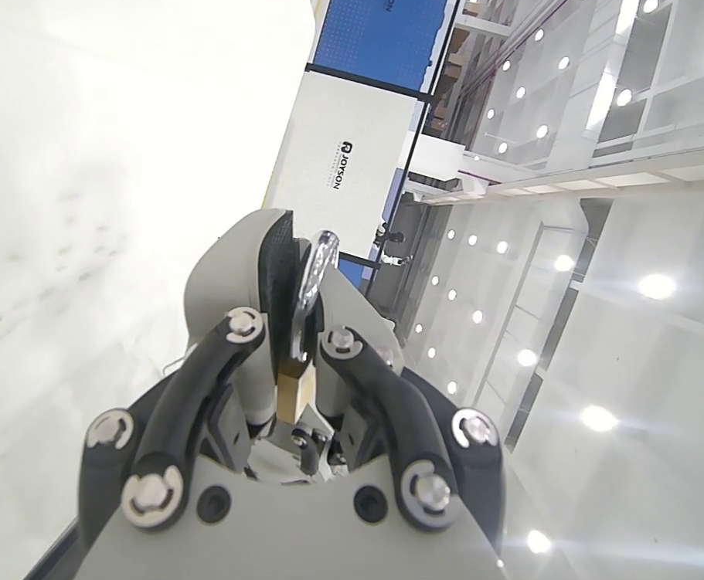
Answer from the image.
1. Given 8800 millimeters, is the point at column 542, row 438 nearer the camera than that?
Yes.
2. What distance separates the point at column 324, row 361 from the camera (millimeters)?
About 91 millimeters.
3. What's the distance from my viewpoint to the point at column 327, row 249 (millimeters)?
About 118 millimeters.
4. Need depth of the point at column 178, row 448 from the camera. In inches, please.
About 2.6 inches.
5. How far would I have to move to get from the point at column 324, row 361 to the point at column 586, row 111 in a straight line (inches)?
About 205.5 inches.
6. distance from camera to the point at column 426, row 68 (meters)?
About 2.605 meters.
